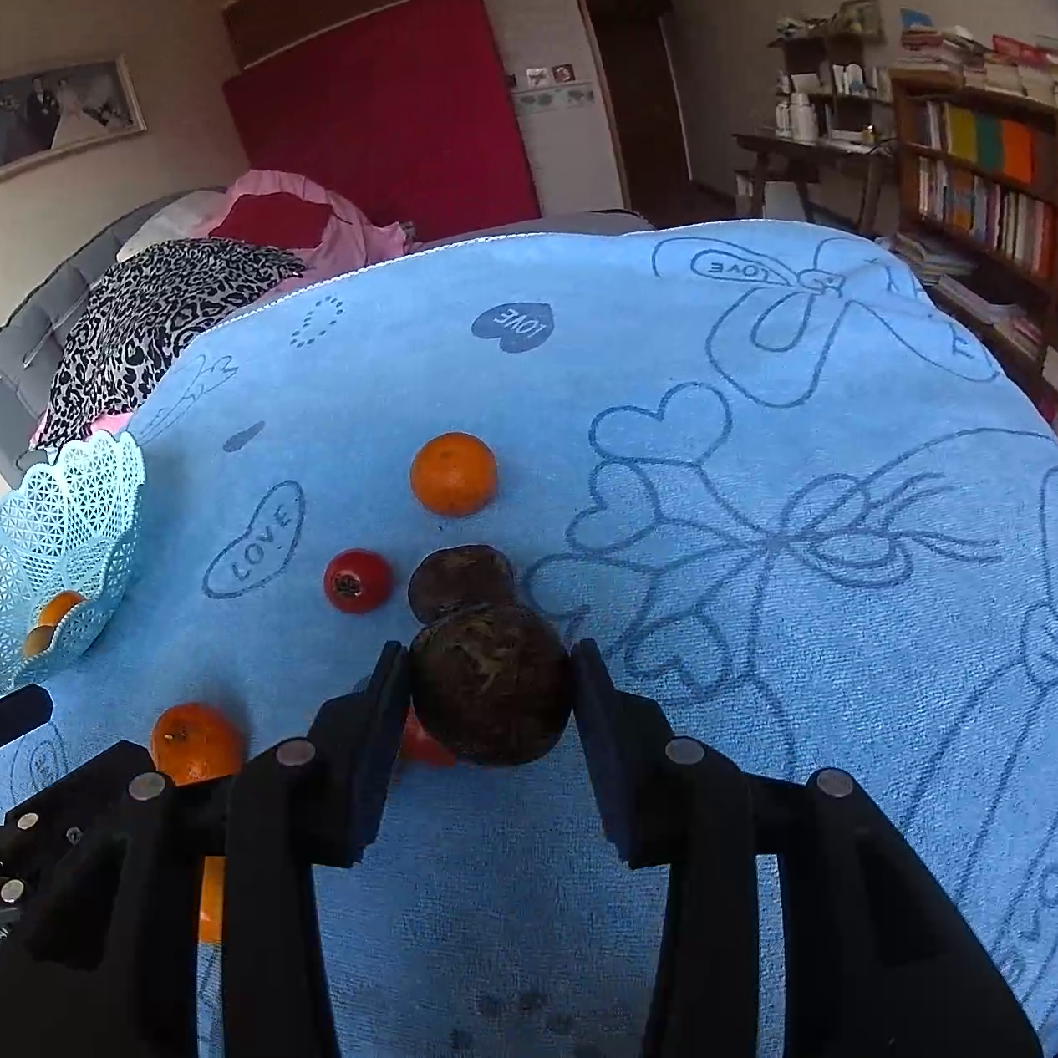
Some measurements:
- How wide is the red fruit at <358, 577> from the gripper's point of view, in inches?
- That'd be about 1.1 inches.
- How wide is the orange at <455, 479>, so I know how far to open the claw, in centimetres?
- About 3.9 centimetres across.
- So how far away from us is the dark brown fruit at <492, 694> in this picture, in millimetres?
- Close to 108 millimetres.
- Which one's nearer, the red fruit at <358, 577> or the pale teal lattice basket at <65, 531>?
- The red fruit is nearer the lens.
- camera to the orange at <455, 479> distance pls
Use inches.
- Maybe 8.9 inches.
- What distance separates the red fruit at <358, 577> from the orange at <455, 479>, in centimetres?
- The distance is about 6.1 centimetres.
